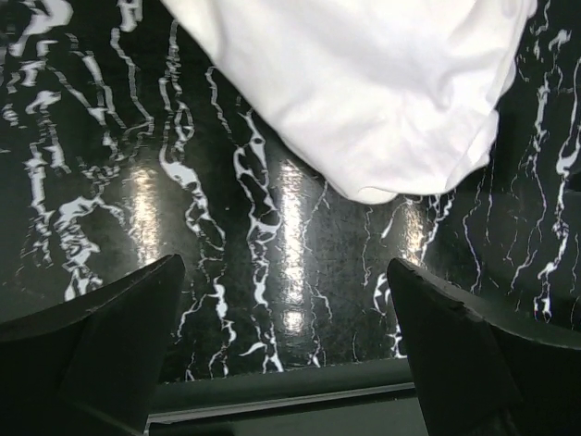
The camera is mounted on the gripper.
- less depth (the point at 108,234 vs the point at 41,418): point at 41,418
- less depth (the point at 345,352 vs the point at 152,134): point at 152,134
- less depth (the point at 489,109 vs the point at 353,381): point at 489,109
